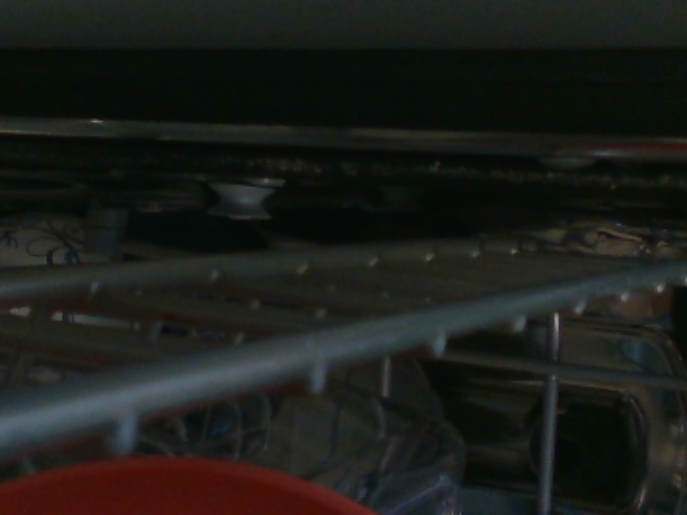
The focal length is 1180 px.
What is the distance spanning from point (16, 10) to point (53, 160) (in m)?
0.059

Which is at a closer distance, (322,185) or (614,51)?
(614,51)

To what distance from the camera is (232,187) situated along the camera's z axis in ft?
1.483

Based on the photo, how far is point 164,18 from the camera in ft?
1.242

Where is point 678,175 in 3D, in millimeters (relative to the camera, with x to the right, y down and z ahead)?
(97, -24, 347)

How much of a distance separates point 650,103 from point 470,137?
5.4cm

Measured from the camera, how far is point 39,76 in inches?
16.07

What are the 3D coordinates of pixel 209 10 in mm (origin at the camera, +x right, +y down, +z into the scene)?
(-42, -78, 370)

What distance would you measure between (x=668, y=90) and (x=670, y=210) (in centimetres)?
6.2

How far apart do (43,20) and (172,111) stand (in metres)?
0.057

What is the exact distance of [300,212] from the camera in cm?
47.4

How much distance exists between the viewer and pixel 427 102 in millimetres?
349

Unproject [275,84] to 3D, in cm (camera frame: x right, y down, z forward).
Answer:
(-2.1, -5.5, 36.9)

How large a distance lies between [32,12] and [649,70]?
20.6 centimetres

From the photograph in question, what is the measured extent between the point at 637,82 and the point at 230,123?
0.130 metres

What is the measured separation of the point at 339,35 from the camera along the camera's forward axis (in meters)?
0.357

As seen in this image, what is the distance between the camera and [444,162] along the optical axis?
14.91 inches

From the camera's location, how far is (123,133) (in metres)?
0.408

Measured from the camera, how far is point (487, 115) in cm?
34.2
